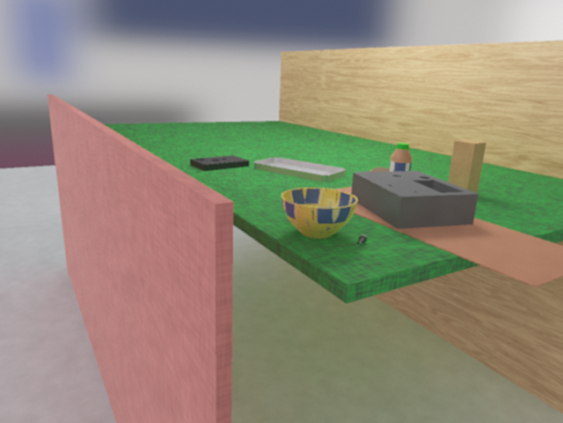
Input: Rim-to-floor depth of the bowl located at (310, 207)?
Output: 6.2 cm
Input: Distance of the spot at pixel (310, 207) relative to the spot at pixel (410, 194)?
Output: 22.6 cm
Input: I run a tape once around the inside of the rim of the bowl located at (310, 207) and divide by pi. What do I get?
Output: 12.7 cm
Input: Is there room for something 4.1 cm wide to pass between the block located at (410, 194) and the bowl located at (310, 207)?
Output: yes
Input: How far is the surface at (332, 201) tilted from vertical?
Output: 20 deg
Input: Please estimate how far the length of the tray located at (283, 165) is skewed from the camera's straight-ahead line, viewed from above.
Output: 55 deg
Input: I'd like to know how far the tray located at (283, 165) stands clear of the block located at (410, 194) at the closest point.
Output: 17.1 cm
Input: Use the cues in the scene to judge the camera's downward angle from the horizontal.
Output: 17 deg
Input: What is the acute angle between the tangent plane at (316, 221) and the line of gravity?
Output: 24 deg
